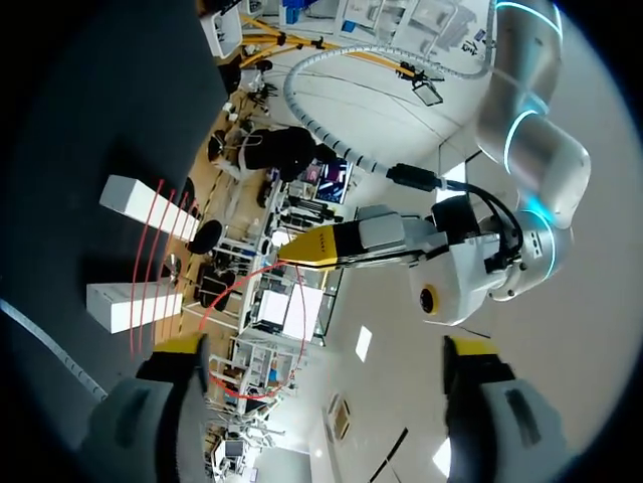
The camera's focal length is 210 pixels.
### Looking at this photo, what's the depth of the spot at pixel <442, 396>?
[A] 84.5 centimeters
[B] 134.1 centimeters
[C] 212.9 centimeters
[B] 134.1 centimeters

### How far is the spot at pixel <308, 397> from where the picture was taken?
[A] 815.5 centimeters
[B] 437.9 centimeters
[B] 437.9 centimeters

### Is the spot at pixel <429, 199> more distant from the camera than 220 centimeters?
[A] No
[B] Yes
[B] Yes

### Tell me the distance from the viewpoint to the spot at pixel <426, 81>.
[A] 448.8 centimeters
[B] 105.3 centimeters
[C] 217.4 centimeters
[B] 105.3 centimeters

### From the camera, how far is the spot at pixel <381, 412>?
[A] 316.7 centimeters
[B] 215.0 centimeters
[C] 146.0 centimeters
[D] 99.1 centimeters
[B] 215.0 centimeters

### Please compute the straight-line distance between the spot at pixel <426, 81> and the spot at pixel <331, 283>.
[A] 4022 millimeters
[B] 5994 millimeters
[B] 5994 millimeters

